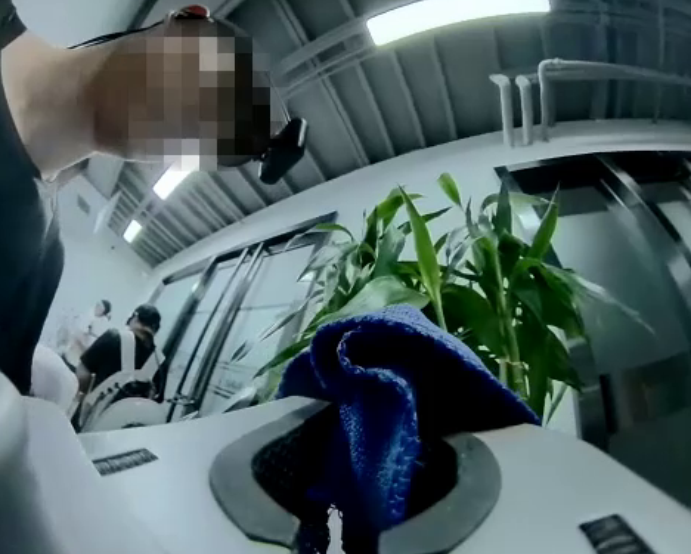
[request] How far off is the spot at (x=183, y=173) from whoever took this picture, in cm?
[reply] about 226.8 centimetres
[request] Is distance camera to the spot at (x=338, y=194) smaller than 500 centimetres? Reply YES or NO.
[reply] YES
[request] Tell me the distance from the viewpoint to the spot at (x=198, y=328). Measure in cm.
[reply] about 193.5 centimetres
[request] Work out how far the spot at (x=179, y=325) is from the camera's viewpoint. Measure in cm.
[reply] about 211.3 centimetres
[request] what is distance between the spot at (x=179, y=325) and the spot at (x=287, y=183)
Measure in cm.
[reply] about 198.2 centimetres
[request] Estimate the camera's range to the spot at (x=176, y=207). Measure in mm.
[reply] about 3099 millimetres
